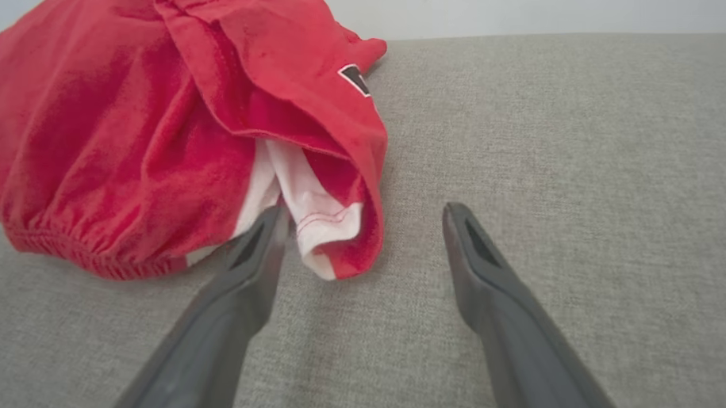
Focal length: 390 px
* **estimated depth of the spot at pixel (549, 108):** 20.9 centimeters
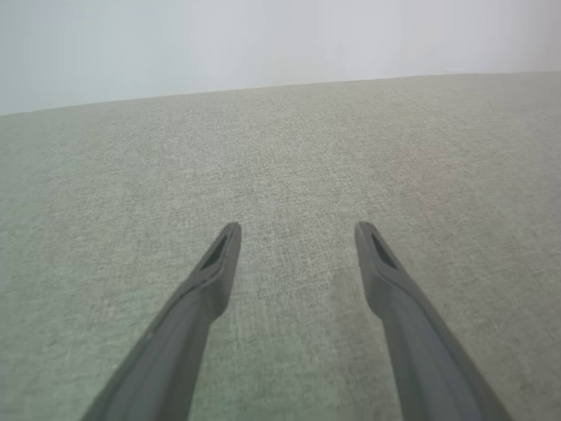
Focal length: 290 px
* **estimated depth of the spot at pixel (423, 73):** 54.9 centimeters
